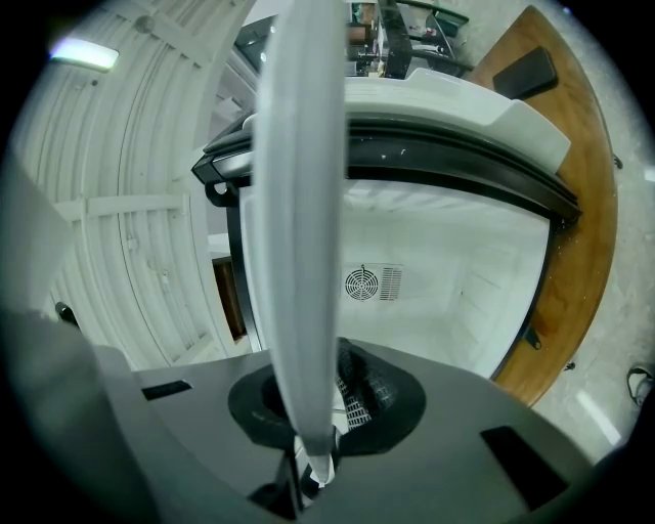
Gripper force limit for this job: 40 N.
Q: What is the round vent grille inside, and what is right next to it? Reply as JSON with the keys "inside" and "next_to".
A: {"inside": "white compartment with a black rim", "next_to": "rectangular slotted vent"}
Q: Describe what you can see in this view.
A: A white, open chest-like compartment with a black rim sits in the middle, with a round vent grille inside it. A curved wooden surface runs along the right, and white ribbed panels fill the left. A pale vertical bar, out of focus, crosses the centre, and grey gripper parts are at the bottom.
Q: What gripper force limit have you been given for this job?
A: 40 N
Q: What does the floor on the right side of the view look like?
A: Pale, shiny and speckled
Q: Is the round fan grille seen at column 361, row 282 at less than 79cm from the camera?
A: Yes
